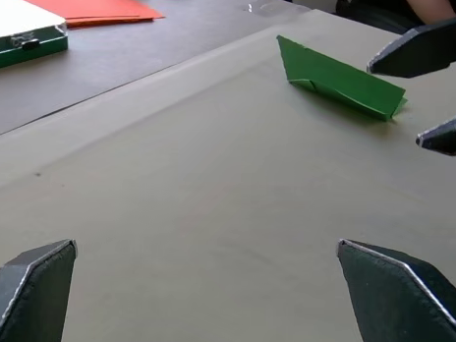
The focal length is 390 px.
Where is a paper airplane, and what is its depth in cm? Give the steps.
Pixel: (339, 76)
Edges: (281, 57), (400, 109)
Size in pixels = √((400 - 281)² + (109 - 57)²) = 130 px
True size ≈ 12.3 cm
Depth = focal length × true size / size in pixels = 390 × 12.3 / 130 = 36.9 cm
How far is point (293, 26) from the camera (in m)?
0.520
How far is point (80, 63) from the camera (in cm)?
37.9
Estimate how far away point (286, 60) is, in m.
0.384
